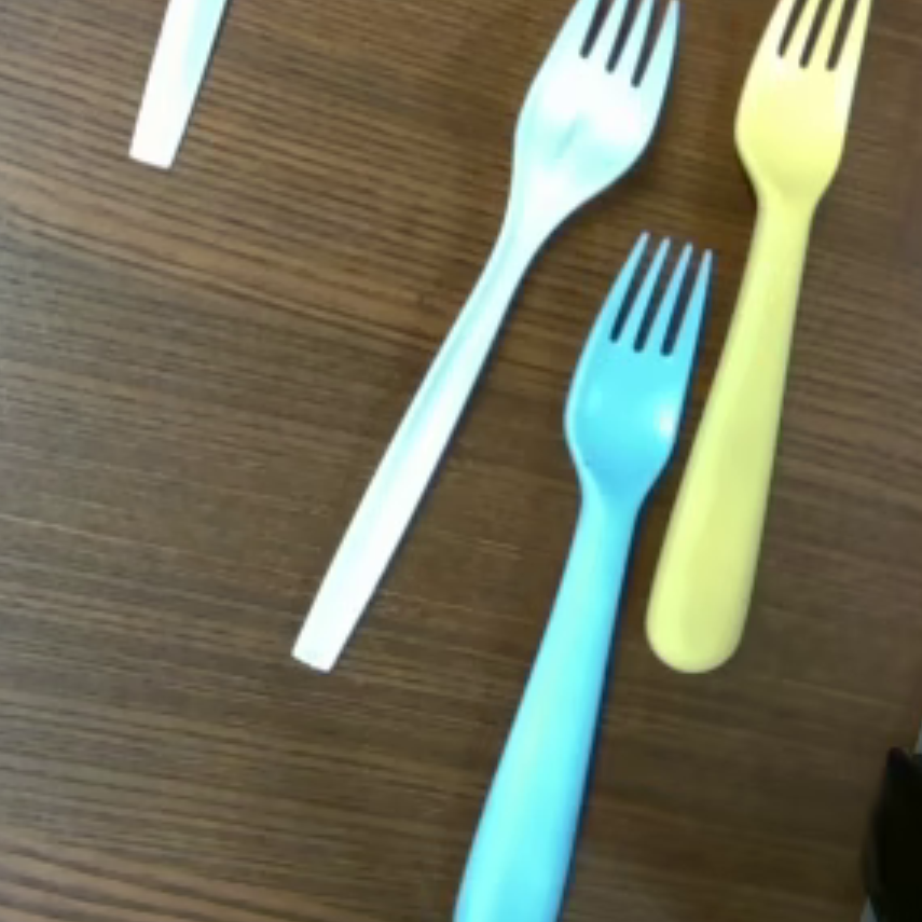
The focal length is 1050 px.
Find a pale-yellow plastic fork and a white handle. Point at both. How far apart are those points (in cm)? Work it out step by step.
Pale-yellow plastic fork: at (803, 72), depth ≈ 23.3 cm
White handle: at (422, 435), depth ≈ 22.6 cm
Gap in the image plane ≈ 11.8 cm
Depth gap = 23.3 − 22.6 = 0.7 cm
Straight-line distance = √(gap in the image plane² + depth gap²) = √(11.8² + 0.7²) = 11.8 cm
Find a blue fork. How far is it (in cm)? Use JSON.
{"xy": [632, 380], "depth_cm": 22.8}
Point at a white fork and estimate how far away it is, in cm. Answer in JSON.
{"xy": [596, 95], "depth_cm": 21.9}
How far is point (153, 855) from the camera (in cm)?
21.9
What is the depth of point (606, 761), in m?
0.231
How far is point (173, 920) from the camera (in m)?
0.219
